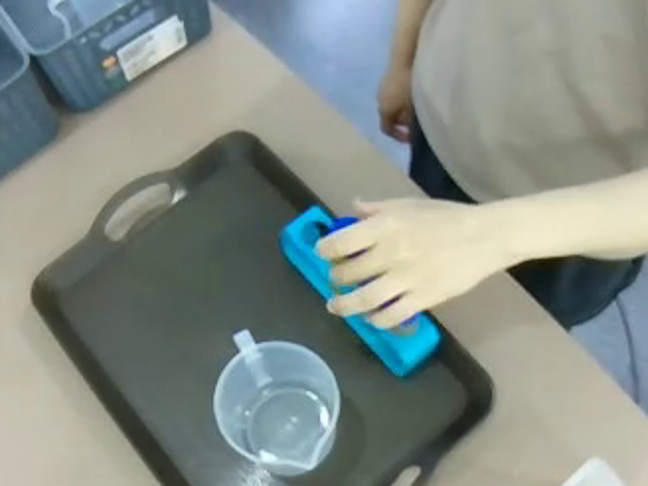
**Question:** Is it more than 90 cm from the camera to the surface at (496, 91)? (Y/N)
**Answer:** N

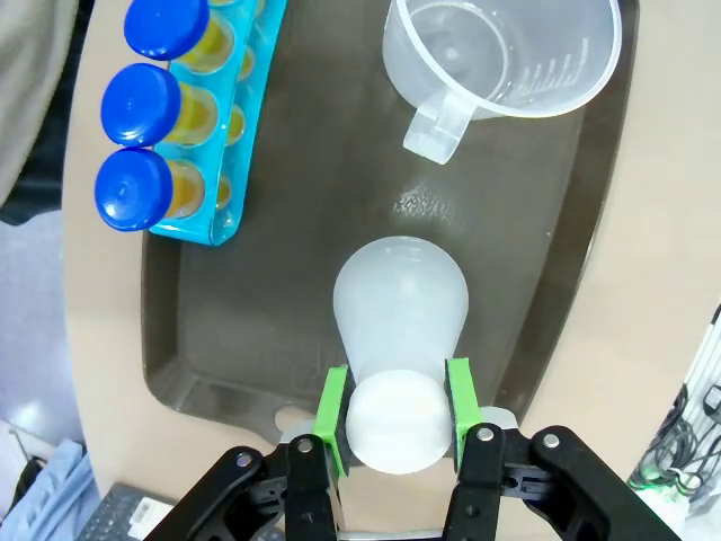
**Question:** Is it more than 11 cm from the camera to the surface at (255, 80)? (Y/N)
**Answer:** Y

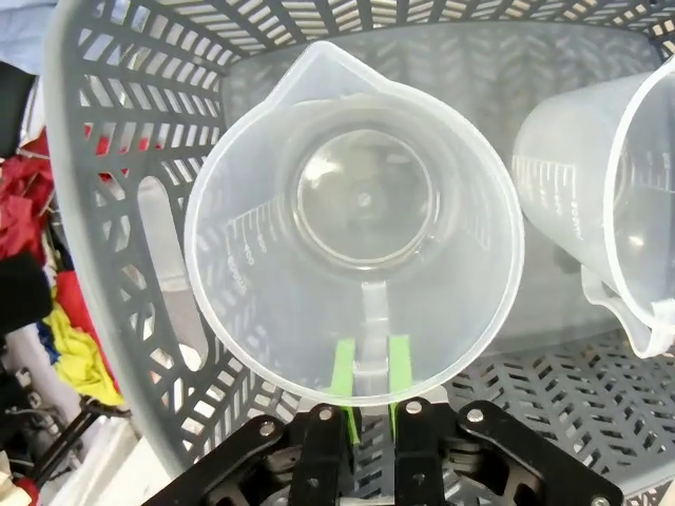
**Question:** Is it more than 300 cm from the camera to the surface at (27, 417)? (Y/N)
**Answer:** N

